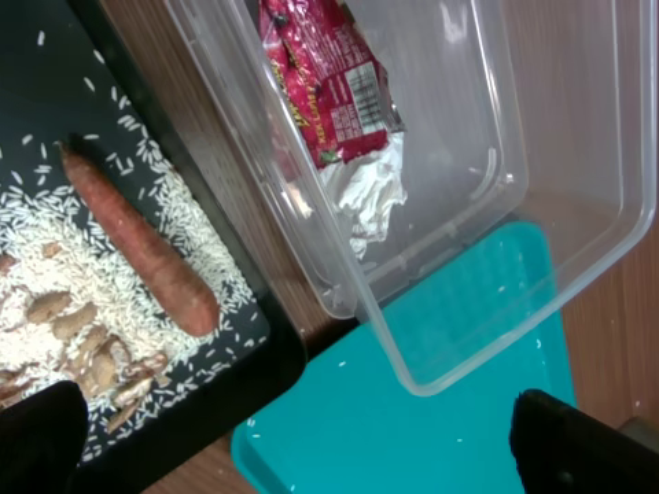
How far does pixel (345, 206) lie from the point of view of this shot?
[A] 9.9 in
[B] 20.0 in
[A]
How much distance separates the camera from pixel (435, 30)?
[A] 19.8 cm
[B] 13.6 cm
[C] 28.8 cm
[C]
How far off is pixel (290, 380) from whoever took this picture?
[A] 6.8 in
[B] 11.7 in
[B]
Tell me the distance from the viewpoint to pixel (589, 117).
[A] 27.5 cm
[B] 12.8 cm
[A]
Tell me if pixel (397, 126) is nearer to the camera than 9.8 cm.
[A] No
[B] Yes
[A]
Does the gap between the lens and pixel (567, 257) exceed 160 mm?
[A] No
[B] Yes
[B]
